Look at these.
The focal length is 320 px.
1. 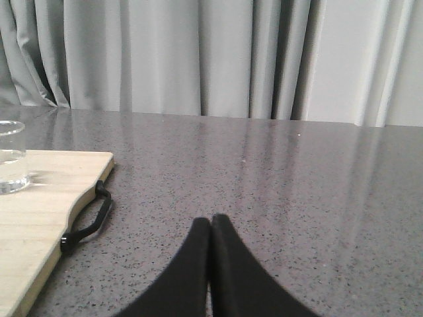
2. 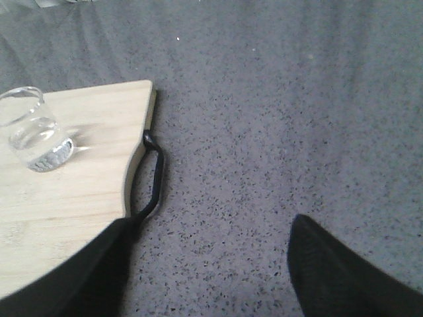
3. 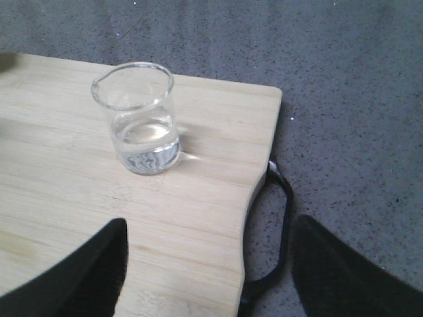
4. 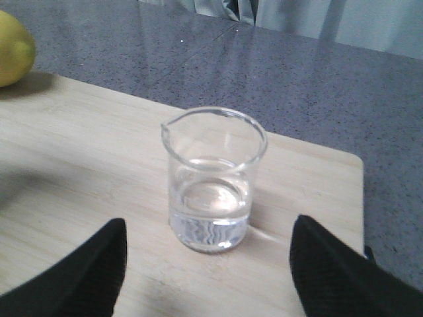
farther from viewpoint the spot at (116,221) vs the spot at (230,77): The spot at (230,77)
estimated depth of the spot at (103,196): 7.6 inches
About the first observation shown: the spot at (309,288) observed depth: 9.5 inches
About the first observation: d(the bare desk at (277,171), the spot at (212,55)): 14.7 inches
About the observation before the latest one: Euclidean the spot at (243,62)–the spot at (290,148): 5.4 inches
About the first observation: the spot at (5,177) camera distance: 12.2 inches
